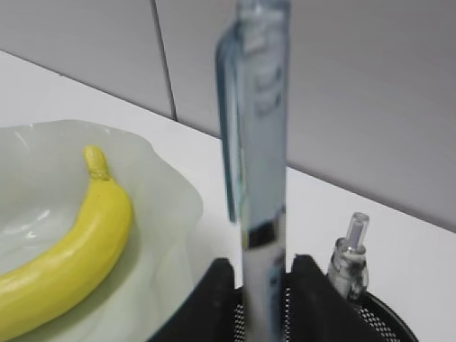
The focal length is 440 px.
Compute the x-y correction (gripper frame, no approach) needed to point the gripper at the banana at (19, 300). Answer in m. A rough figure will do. 0.12 m to the left; 0.06 m down
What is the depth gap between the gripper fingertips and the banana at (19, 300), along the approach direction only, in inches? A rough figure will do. 3 in
